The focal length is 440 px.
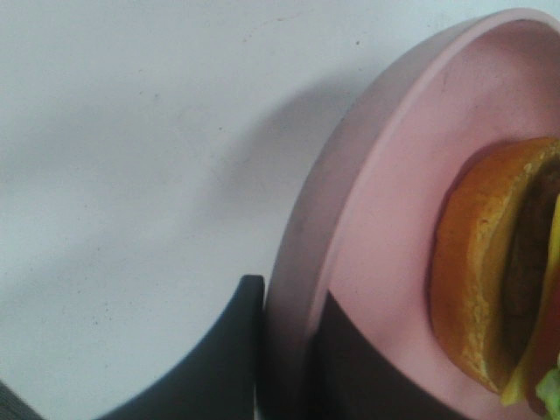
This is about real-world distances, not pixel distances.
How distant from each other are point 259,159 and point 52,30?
10.5 cm

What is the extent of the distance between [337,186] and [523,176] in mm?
88

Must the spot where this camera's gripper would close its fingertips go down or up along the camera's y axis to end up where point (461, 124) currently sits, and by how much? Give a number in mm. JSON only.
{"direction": "up", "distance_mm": 56}

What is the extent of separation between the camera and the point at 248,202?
226 mm

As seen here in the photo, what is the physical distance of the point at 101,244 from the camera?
0.187 m

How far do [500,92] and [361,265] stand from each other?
0.260ft

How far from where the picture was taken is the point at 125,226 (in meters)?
0.191

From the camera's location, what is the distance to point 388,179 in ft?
0.469

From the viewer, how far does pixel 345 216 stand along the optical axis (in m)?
0.089

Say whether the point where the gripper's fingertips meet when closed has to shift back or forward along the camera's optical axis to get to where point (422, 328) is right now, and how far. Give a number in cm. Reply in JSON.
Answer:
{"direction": "forward", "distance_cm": 4.0}

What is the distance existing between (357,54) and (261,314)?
0.188m

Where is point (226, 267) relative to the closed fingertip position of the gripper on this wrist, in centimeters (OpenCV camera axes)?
(-2.8, 0.7, 10.6)

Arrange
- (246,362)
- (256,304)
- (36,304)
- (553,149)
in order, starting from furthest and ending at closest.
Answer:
1. (36,304)
2. (553,149)
3. (256,304)
4. (246,362)

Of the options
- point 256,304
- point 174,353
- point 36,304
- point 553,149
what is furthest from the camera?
point 174,353

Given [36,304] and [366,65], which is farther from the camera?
[366,65]

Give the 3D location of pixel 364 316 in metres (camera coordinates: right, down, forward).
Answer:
(0.027, 0.040, 0.142)

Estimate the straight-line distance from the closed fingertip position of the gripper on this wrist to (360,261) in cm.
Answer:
3.4

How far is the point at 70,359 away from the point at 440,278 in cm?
15.7

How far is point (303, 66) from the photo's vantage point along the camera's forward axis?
0.227m

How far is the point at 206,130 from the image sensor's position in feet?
0.667

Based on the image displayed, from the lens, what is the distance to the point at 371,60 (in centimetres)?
25.4

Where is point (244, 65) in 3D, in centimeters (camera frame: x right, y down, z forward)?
(-1.7, -6.1, 20.8)

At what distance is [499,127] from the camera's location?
164 millimetres

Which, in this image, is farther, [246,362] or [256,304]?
[256,304]

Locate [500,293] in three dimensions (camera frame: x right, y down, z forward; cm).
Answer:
(7.5, 3.4, 15.1)

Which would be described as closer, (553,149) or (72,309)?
(553,149)

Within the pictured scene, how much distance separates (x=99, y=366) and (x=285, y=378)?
0.468 feet
